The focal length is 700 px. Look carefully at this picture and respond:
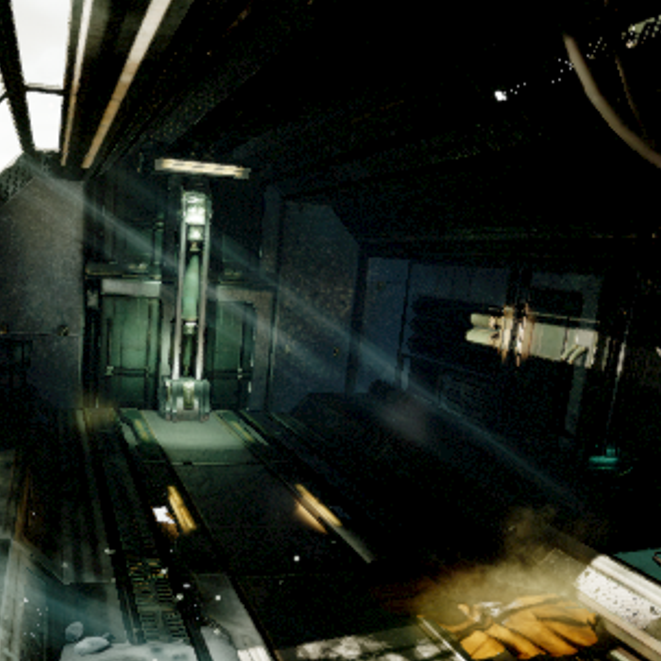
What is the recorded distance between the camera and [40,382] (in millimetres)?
12039

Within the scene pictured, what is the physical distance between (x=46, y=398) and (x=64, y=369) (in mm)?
617

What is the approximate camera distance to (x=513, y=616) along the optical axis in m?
5.97

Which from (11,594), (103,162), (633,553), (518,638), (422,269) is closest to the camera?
(11,594)

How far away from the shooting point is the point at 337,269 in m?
14.0

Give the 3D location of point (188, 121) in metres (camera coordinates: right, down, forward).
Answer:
(-2.28, -3.19, 11.05)

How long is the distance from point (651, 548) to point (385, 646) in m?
3.23

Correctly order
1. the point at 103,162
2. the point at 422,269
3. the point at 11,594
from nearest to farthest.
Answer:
the point at 11,594 < the point at 103,162 < the point at 422,269

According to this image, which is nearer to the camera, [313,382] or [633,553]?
[633,553]

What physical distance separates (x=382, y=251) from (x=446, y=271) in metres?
1.19

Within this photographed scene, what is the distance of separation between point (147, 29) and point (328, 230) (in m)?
10.1

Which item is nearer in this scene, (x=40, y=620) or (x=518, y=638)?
(x=40, y=620)

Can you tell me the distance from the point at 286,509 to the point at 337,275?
21.5ft

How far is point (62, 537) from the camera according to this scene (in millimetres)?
6634

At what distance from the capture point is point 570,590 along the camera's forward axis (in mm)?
6731

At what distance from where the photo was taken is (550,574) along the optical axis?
7.01 metres

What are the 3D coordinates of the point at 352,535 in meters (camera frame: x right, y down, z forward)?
(0.20, 2.28, 7.61)

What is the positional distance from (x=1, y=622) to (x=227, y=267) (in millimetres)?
9532

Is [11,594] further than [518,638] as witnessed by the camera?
No

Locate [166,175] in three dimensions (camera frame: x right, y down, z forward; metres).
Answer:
(-3.00, -2.72, 12.59)

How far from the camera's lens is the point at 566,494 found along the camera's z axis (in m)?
8.78

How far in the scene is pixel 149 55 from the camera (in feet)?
13.9

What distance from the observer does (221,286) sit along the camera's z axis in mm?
13149
